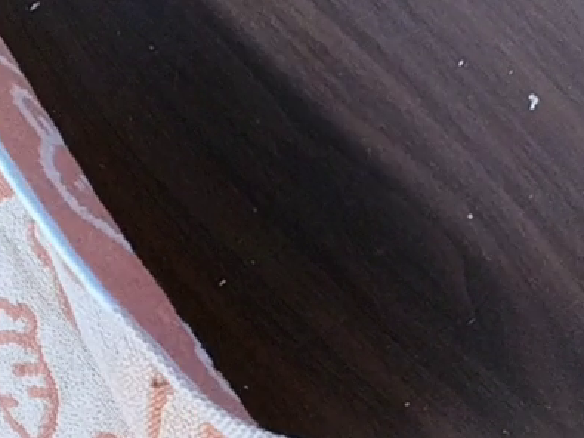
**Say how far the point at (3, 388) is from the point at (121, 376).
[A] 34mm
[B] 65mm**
[B] 65mm

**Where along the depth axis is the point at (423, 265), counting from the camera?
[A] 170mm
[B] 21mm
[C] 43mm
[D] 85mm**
[A] 170mm

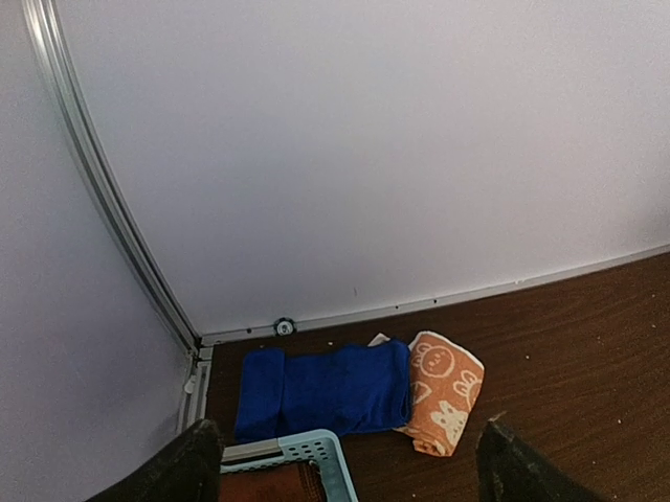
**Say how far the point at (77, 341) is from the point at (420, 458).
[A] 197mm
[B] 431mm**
[B] 431mm

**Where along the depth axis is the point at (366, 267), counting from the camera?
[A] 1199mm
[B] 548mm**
[B] 548mm

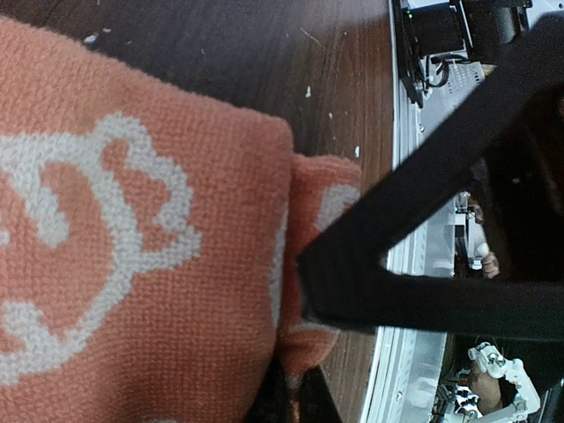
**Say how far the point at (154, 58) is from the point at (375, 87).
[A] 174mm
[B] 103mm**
[A] 174mm

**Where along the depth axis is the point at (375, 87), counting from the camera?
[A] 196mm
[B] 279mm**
[A] 196mm

